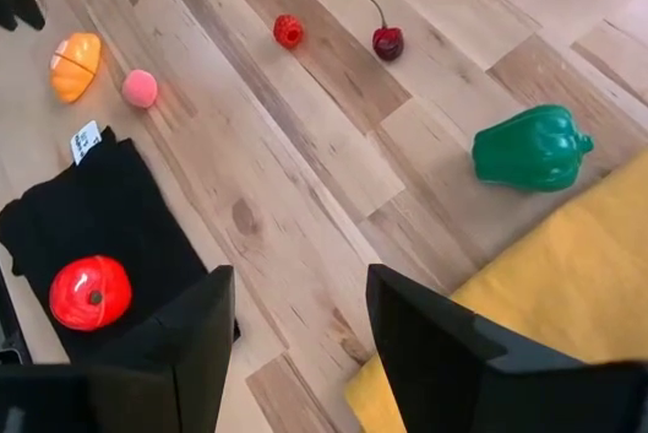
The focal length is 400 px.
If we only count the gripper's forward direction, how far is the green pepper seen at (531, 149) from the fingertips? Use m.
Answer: 0.118 meters
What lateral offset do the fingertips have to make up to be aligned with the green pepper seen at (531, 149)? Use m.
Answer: right by 0.132 meters
